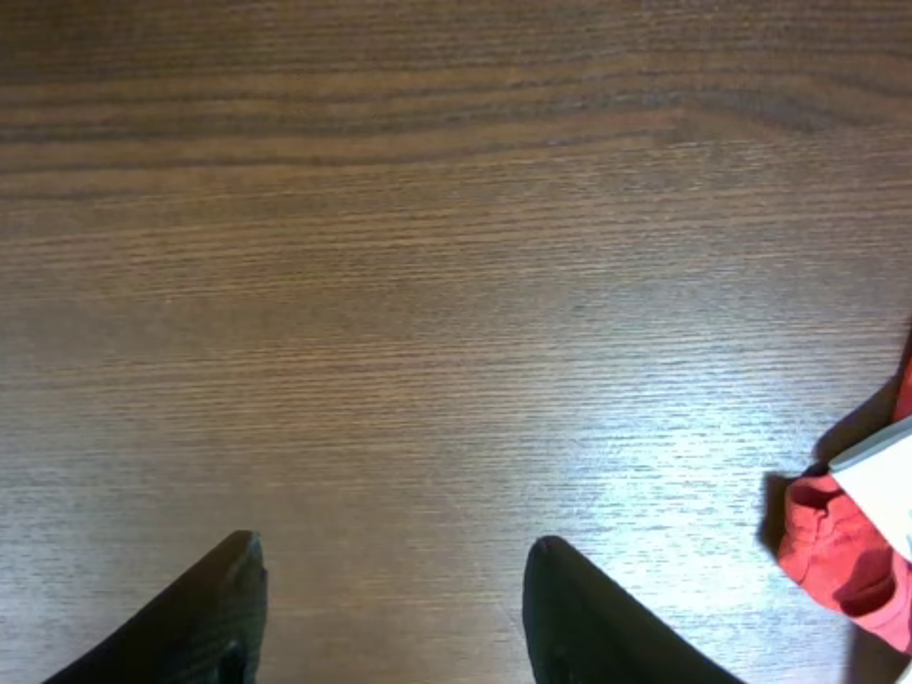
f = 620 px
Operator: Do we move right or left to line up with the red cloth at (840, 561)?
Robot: Pretty sure it's right.
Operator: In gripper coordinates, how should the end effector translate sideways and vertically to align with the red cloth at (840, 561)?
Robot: You'd move 6.6 inches right and 4.0 inches down.
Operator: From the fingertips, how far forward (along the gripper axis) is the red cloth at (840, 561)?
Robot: 4.1 inches ahead.
